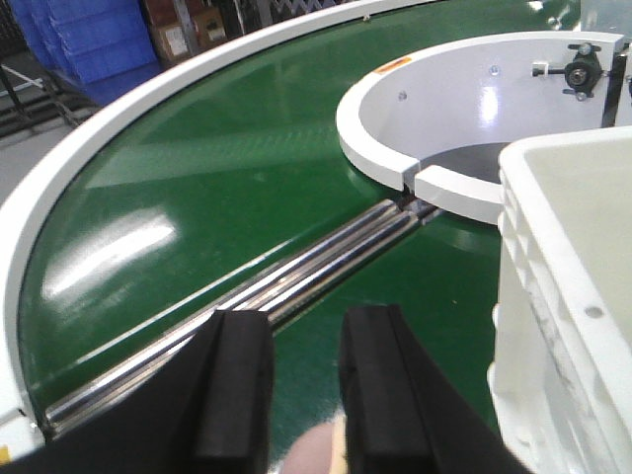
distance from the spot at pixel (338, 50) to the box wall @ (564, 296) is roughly 114 centimeters
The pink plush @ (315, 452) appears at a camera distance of 33 centimeters.
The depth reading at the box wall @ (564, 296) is 20 centimeters.
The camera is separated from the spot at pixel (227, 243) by 66 centimeters.
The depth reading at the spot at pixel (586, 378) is 19 centimeters.
